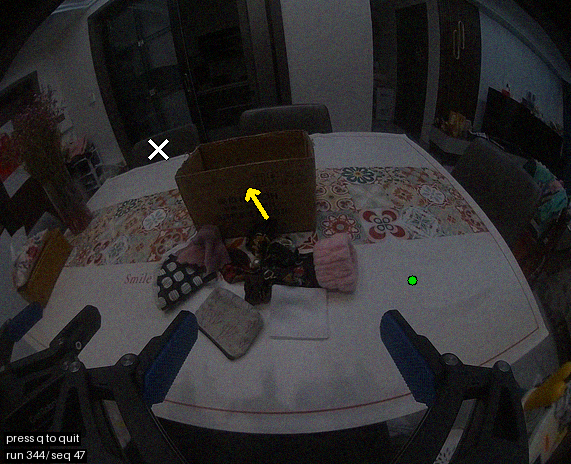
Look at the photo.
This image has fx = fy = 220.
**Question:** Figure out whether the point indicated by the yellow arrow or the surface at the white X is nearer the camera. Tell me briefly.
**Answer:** The point indicated by the yellow arrow is closer to the camera.

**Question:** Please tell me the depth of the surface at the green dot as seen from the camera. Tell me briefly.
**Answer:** 12.8 inches or so.

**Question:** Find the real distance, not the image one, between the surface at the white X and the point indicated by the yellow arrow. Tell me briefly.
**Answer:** 31.3 inches or so.

